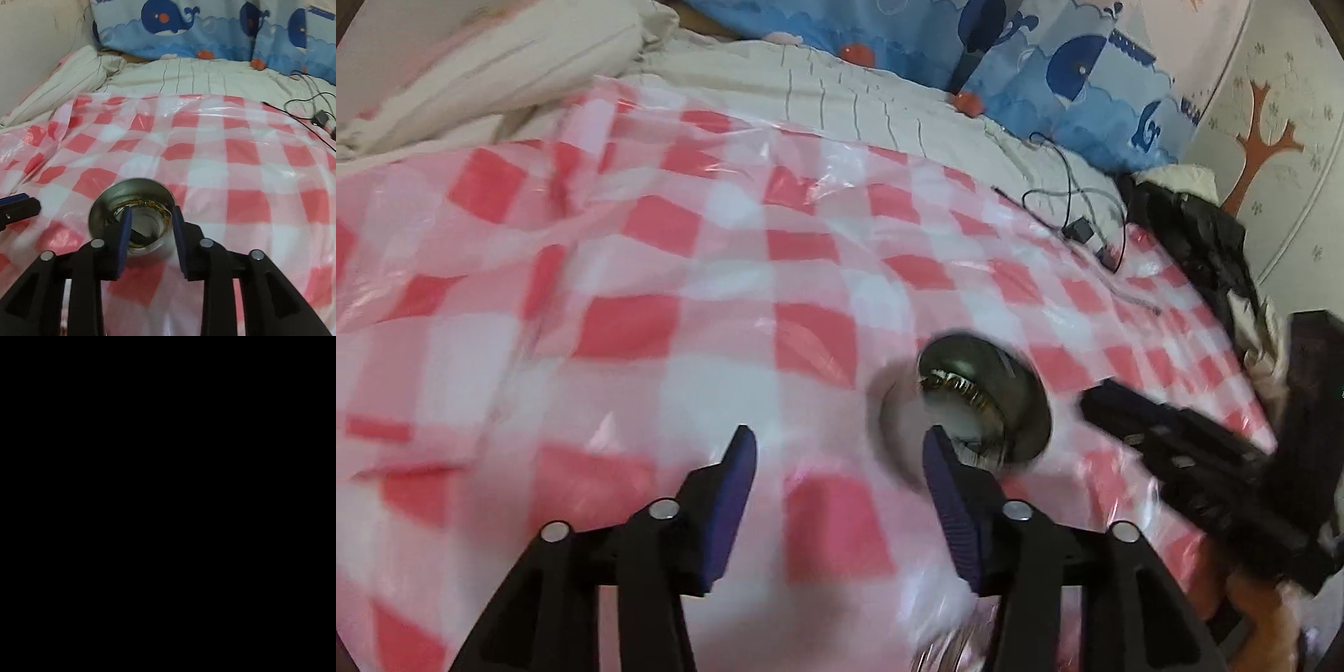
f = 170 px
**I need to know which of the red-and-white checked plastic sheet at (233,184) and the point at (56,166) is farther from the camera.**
the point at (56,166)

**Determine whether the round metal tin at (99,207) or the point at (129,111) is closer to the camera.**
the round metal tin at (99,207)

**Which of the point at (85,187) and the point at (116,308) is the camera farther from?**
the point at (85,187)

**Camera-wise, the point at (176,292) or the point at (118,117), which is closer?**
the point at (176,292)

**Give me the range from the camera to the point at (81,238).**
approximately 18.5 cm

